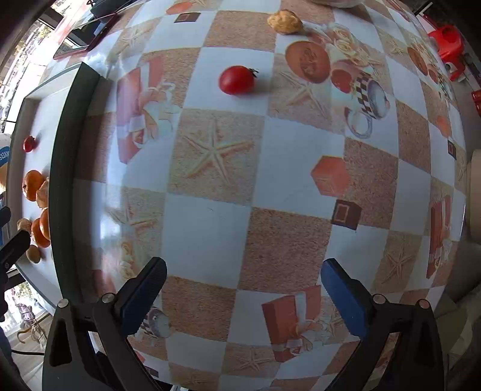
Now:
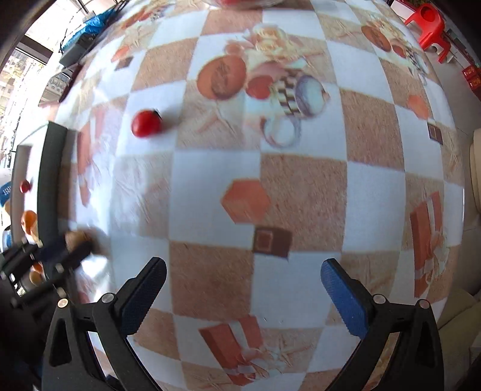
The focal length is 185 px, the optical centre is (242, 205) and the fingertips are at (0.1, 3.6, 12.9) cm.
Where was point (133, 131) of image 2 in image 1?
[220, 84]
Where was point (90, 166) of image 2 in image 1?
[138, 115]
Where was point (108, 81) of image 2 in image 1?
[166, 30]
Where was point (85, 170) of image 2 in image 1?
[129, 121]
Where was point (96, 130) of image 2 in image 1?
[150, 78]
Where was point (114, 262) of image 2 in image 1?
[165, 231]
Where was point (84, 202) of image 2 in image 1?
[123, 158]
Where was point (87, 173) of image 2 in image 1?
[132, 124]
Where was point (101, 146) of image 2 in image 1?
[159, 94]
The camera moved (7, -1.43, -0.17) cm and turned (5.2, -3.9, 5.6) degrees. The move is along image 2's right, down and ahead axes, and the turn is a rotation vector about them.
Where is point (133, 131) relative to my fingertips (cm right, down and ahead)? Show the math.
Match in image 1: (220, 84)
Lens distortion: too large to triangulate
Estimated depth ≈ 11.5 cm
Right of the camera ≈ -8.3 cm
Down from the camera ≈ -5.6 cm
Offset = (right, down, depth) − fingertips = (-8.3, -5.6, 11.5) − (0.1, 3.6, 12.9) = (-8.4, -9.2, -1.4) cm
Is that point where the fingertips would close? no
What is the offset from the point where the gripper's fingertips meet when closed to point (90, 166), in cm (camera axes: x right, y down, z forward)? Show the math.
Match in image 1: (138, 115)
Lens distortion: too large to triangulate
Estimated depth ≈ 13.6 cm
Right of the camera ≈ -15.2 cm
Down from the camera ≈ -3.9 cm
Offset = (right, down, depth) − fingertips = (-15.2, -3.9, 13.6) − (0.1, 3.6, 12.9) = (-15.3, -7.5, 0.7) cm
Is that point where the fingertips would close? no
